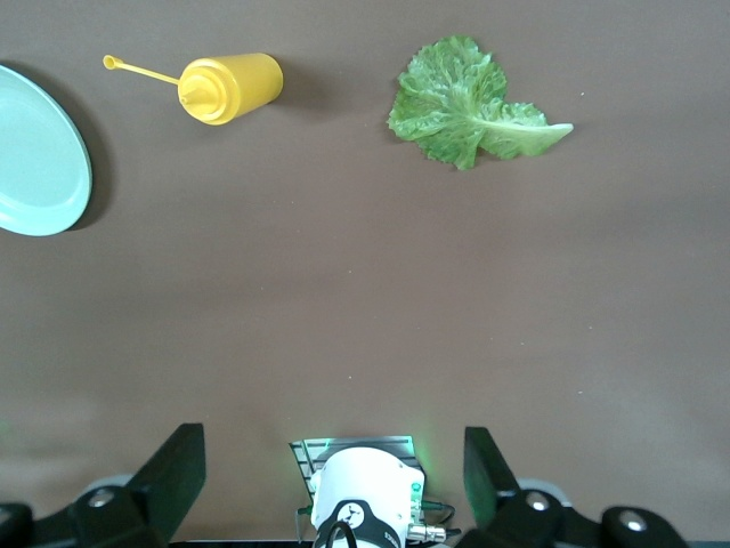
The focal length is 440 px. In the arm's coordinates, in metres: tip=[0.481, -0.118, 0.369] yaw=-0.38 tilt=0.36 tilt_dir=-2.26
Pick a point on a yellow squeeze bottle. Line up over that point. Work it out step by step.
Yellow squeeze bottle: at (219, 88)
Going straight down, the gripper lands at: (392, 182)
Gap right in the picture ≈ -0.121 m
Gap up in the picture ≈ 0.107 m
Picture right, in the arm's axes = (cos(yaw), sin(yaw)) = (cos(-0.38), sin(-0.38)) = (0.929, -0.371)
Picture up, in the arm's axes = (-sin(yaw), cos(yaw)) = (0.371, 0.929)
Move = gap right × picture right + gap up × picture up = -0.121 × (0.929, -0.371) + 0.107 × (0.371, 0.929) = (-0.073, 0.144) m
New position = tip + move = (0.481, -0.118) + (-0.073, 0.144) = (0.408, 0.026) m
Length of the move = √((-0.073)² + 0.144²) = 0.161 m
Lined up to begin with (within 0.02 m)? 0.161 ≥ 0.02, so no
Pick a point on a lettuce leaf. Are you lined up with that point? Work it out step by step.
Lettuce leaf: at (449, 109)
Going straight down, the gripper lands at: (392, 182)
Gap right in the picture ≈ 0.057 m
Gap up in the picture ≈ 0.080 m
Picture right, in the arm's axes = (cos(yaw), sin(yaw)) = (cos(-0.38), sin(-0.38)) = (0.929, -0.371)
Picture up, in the arm's axes = (-sin(yaw), cos(yaw)) = (0.371, 0.929)
Move = gap right × picture right + gap up × picture up = 0.057 × (0.929, -0.371) + 0.080 × (0.371, 0.929) = (0.083, 0.053) m
New position = tip + move = (0.481, -0.118) + (0.083, 0.053) = (0.564, -0.065) m
Length of the move = √(0.083² + 0.053²) = 0.098 m
Lined up (within 0.02 m)? 0.098 ≥ 0.02, so no
